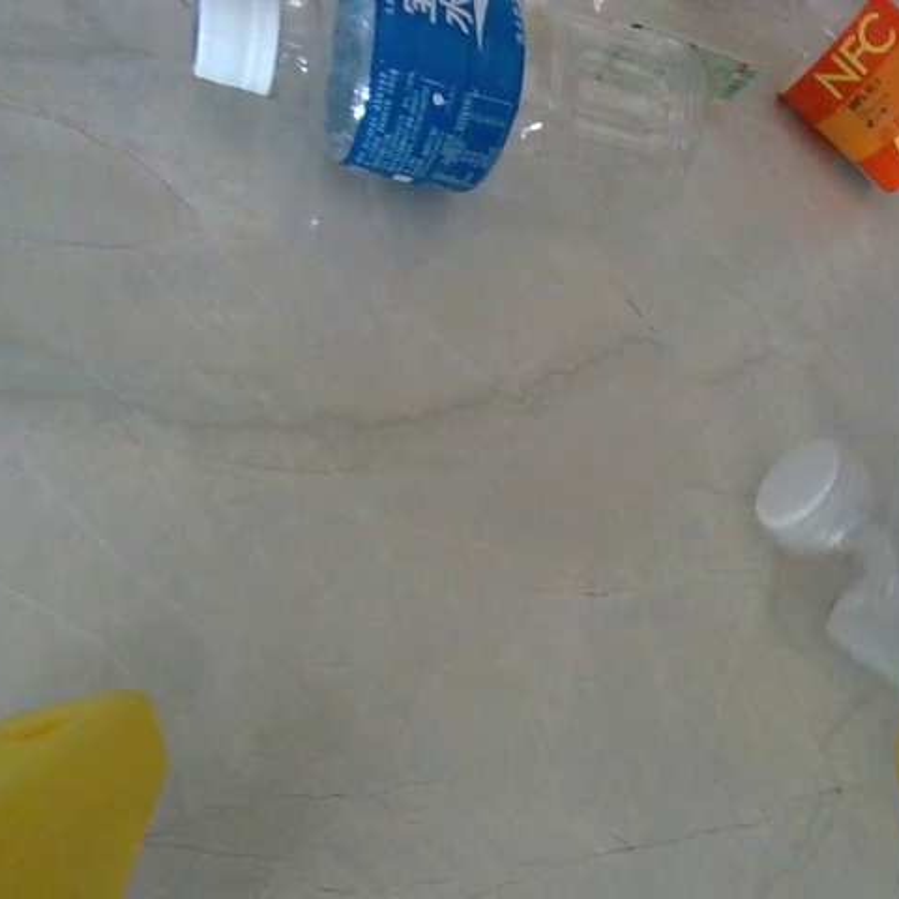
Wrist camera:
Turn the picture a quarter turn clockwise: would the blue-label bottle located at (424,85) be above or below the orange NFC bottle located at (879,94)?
Above.
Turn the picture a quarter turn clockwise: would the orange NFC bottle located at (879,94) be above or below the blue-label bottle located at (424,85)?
Below.
